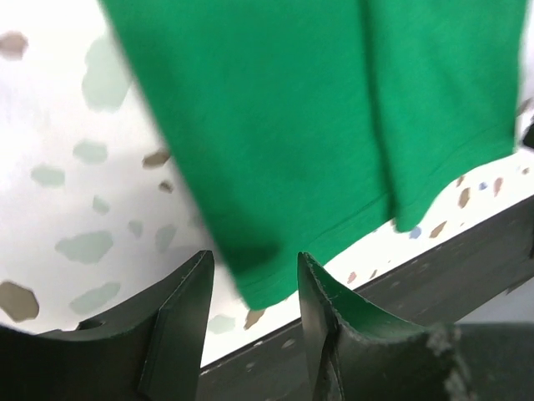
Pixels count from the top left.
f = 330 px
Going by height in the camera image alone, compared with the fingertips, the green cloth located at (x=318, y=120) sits higher.
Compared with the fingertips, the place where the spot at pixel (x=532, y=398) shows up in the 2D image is lower.
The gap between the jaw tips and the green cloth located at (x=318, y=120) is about 2.7 in.
